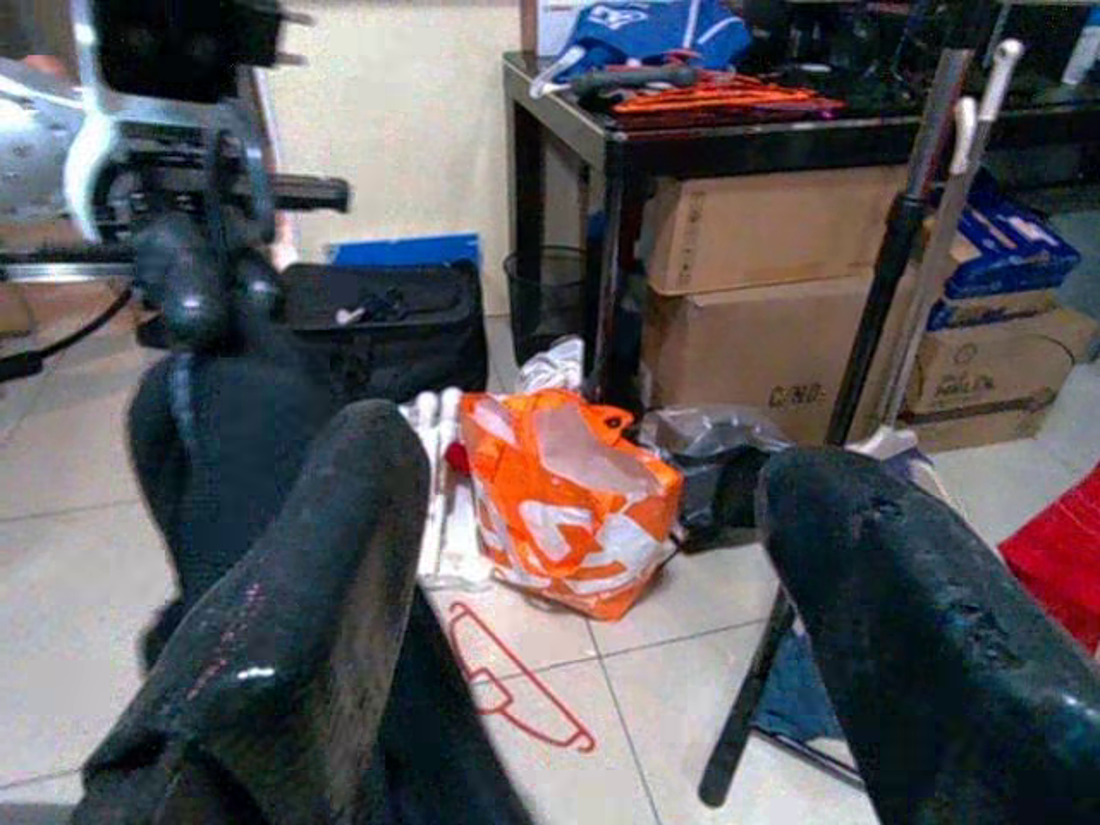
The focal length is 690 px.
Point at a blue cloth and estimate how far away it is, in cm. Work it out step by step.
Position in the image: (616, 33)
Edges: (568, 41), (747, 28)
Size in pixels = sqrt((747 - 568)^2 + (41 - 28)^2) = 179 px
Real size: about 31.4 cm
Distance = focal length * real size / size in pixels = 690 * 31.4 / 179 = 121.0 cm
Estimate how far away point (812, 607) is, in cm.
8.9
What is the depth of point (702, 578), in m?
1.15
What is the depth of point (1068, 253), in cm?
116.2
